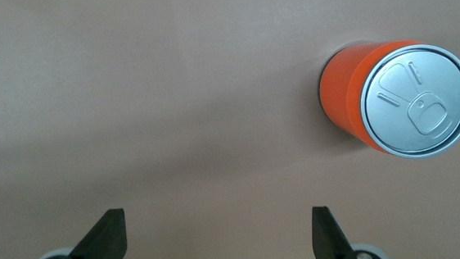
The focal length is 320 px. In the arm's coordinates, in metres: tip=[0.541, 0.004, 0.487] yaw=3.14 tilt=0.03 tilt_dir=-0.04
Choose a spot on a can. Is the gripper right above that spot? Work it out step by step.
Can: at (402, 99)
Going straight down, the gripper lands at: (238, 97)
Gap right in the picture ≈ 0.237 m
Gap up in the picture ≈ 0.018 m
Picture right, in the arm's axes = (cos(yaw), sin(yaw)) = (cos(3.14), sin(3.14)) = (-1.000, 0.002)
Picture up, in the arm's axes = (-sin(yaw), cos(yaw)) = (-0.002, -1.000)
Move = gap right × picture right + gap up × picture up = 0.237 × (-1.000, 0.002) + 0.018 × (-0.002, -1.000) = (-0.237, -0.018) m
Goal = tip + move = (0.541, 0.004) + (-0.237, -0.018) = (0.304, -0.014) m
Length of the move = √((-0.237)² + (-0.018)²) = 0.238 m
Lined up (within 0.02 m)? 0.238 ≥ 0.02, so no
